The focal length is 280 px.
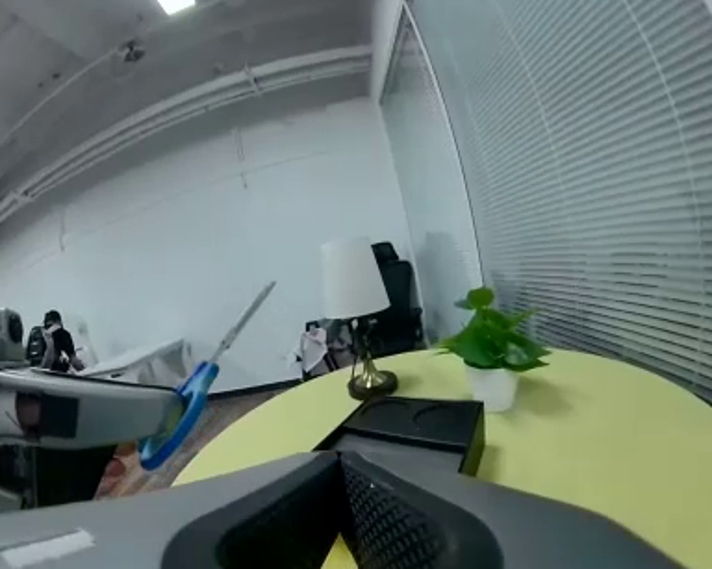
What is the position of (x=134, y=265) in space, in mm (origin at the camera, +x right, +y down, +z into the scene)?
(-2296, -232, 2439)

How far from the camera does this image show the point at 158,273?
2.460m

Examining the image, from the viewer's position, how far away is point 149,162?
239.6 cm

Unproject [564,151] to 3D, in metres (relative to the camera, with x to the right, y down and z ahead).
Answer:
(0.556, -0.363, 0.625)

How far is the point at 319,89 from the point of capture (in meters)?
2.448

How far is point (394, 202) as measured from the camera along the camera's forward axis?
2.512 m

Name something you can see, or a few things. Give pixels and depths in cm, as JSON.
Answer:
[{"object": "scissors", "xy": [204, 377], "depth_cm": 16.3}]

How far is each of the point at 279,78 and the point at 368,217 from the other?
142.5 centimetres

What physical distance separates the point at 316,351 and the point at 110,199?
2799mm

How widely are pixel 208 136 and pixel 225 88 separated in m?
0.636

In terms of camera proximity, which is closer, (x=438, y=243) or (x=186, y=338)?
(x=438, y=243)

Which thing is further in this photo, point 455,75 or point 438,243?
point 438,243

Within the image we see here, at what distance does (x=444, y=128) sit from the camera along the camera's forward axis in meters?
1.267

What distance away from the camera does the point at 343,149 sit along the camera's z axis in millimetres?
2479

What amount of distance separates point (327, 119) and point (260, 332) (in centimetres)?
212.9

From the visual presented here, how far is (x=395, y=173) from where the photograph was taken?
2343 millimetres

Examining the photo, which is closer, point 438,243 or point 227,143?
point 438,243

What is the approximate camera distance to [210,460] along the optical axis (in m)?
0.464
